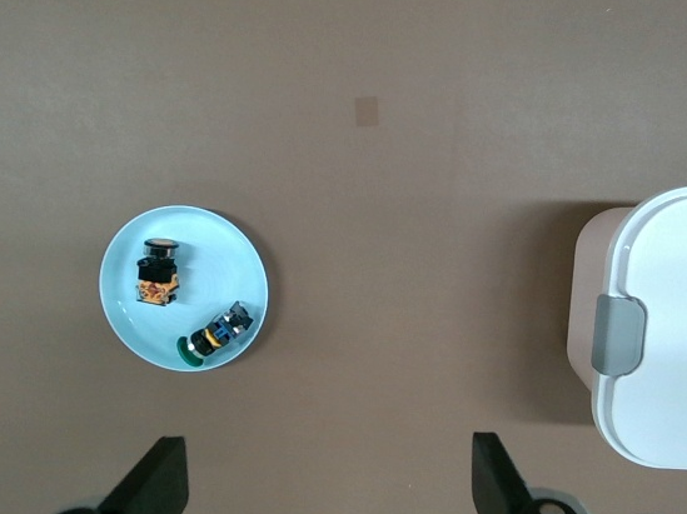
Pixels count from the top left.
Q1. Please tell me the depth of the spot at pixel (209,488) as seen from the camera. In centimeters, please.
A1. 58.5 centimeters.

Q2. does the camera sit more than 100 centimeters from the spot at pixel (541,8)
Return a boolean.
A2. False

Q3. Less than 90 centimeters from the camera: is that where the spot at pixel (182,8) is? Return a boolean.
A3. True

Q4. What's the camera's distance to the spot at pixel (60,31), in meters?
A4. 0.521 meters.

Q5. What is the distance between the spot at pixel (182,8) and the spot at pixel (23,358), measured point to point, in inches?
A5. 17.1 inches.

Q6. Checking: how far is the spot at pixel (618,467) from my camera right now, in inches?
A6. 21.7 inches.

